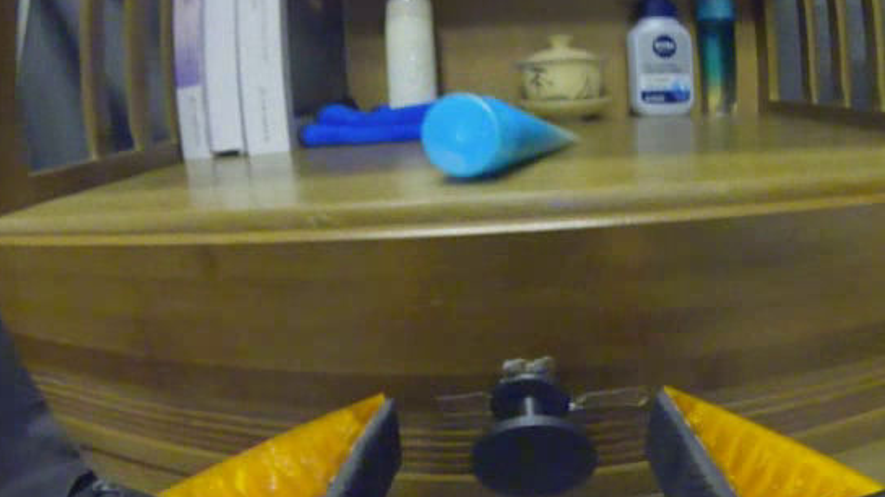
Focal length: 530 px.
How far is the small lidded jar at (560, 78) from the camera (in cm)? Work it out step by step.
True size: about 8.6 cm
Edge pixels: (521, 86), (602, 71)
Apparent size = sqrt((602 - 521)^2 + (86 - 71)^2) = 82 px
Depth = focal length * true size / apparent size = 530 * 8.6 / 82 = 55.6 cm
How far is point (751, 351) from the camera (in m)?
0.154
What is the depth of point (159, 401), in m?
0.152
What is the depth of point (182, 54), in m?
0.365
